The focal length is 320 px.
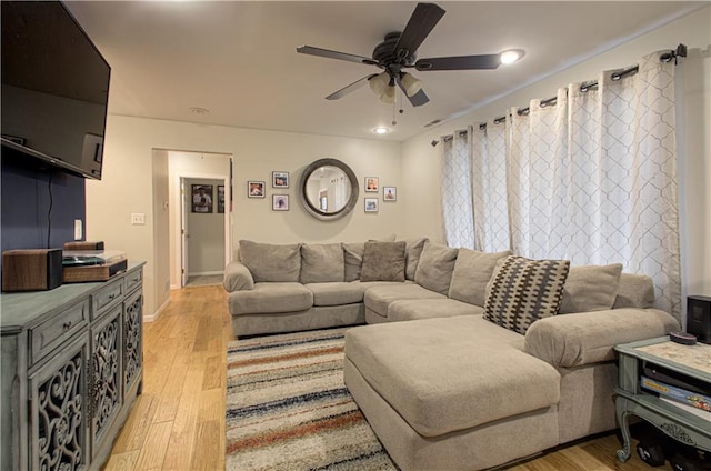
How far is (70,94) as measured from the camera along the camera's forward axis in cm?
157

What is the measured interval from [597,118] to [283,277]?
10.6 feet

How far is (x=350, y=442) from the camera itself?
1694 mm

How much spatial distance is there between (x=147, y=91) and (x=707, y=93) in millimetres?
3981

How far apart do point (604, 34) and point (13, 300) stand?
10.8ft

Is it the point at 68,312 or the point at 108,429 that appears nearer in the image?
the point at 68,312

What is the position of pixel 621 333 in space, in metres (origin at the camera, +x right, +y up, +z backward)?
(1.36, -0.50, -1.65)

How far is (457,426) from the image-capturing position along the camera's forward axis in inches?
51.8

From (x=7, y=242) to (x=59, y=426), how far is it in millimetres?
762

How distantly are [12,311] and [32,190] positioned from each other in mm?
842

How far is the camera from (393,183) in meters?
4.88

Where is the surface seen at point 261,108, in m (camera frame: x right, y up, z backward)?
(-0.97, 1.31, -3.34)

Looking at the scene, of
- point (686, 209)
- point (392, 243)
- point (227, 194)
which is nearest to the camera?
point (686, 209)

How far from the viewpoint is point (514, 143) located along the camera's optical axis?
9.37ft

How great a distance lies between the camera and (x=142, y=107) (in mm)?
3293

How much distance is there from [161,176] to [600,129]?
15.2 ft

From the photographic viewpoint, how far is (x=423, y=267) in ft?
11.5

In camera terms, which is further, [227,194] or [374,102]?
[227,194]

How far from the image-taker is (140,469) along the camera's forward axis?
152 centimetres

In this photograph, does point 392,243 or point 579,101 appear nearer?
point 579,101

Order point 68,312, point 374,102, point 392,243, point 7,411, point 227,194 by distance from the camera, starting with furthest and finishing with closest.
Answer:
point 227,194
point 392,243
point 374,102
point 68,312
point 7,411

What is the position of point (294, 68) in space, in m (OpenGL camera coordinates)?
(-0.46, 1.27, -2.45)

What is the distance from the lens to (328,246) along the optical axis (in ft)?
13.5
